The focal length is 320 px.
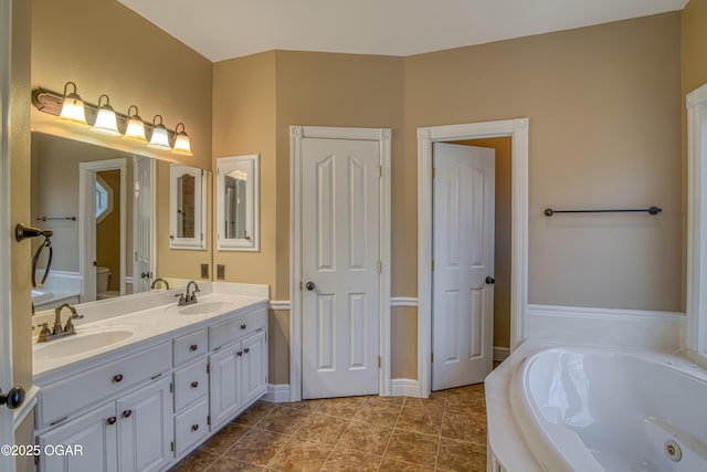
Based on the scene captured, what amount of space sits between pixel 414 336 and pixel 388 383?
41 centimetres

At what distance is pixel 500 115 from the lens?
2.24 m

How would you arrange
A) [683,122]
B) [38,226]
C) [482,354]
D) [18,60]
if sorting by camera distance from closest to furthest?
[18,60]
[38,226]
[683,122]
[482,354]

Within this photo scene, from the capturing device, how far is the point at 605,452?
161 centimetres

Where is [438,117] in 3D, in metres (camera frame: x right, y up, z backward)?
(0.63, 0.88, -2.40)

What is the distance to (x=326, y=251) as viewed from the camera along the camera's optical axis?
7.98 feet

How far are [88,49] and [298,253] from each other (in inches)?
66.8

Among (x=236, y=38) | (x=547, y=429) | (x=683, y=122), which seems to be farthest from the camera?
(x=236, y=38)

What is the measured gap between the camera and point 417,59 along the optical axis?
2.43m

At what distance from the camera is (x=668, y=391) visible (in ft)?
5.22

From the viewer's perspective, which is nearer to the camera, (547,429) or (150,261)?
(547,429)

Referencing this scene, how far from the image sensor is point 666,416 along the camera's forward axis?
157 centimetres

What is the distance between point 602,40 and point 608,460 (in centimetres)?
241

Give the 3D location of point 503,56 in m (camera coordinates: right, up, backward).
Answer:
(1.05, 1.25, -2.24)

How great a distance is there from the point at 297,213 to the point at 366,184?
0.57 m

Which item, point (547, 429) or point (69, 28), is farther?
point (69, 28)

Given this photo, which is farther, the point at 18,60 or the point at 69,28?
the point at 69,28

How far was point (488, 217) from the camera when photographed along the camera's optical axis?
8.95 feet

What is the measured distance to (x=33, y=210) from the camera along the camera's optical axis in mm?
1505

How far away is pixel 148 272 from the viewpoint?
210cm

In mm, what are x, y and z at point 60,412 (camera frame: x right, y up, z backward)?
(-1092, -658, -1194)

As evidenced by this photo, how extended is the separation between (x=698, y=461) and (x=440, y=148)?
2172 millimetres

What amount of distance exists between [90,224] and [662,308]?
11.0 ft
